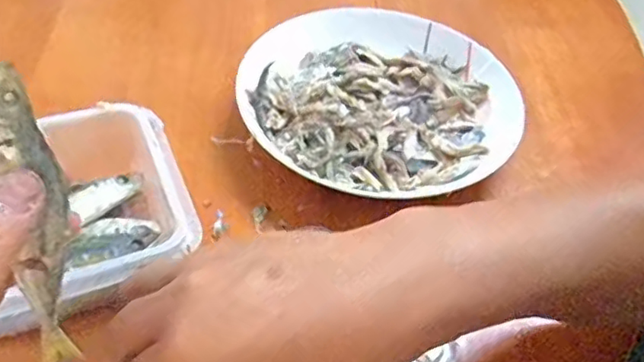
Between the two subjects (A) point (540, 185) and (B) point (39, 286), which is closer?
(B) point (39, 286)

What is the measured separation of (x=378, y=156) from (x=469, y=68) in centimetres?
13.4

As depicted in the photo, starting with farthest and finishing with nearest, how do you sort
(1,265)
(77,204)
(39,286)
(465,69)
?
(465,69), (77,204), (39,286), (1,265)

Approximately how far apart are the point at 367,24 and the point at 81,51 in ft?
0.79

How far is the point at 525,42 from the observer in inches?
21.84

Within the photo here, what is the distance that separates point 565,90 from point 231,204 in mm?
306

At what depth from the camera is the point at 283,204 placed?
1.305ft

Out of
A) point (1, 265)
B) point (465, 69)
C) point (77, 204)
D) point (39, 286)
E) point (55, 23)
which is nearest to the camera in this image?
point (1, 265)

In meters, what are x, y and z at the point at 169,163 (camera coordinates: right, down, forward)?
(-0.090, -0.010, 0.358)

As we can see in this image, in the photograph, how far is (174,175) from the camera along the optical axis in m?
0.35

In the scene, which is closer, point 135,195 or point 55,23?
point 135,195

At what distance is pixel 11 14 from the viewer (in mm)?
544

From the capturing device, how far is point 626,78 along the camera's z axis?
0.52 m

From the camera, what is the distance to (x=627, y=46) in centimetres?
55.1

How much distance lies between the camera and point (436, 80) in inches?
18.37

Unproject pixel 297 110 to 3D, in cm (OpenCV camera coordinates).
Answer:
(-1.7, -4.9, 42.0)

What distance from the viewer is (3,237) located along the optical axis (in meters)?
0.20

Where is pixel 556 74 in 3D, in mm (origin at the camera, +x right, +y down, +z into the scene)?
(207, -94, 522)

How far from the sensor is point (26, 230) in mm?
211

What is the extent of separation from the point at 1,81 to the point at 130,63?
0.30 metres

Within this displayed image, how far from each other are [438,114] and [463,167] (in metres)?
0.06

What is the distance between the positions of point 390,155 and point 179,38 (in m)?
0.23

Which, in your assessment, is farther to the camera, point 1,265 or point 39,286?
point 39,286
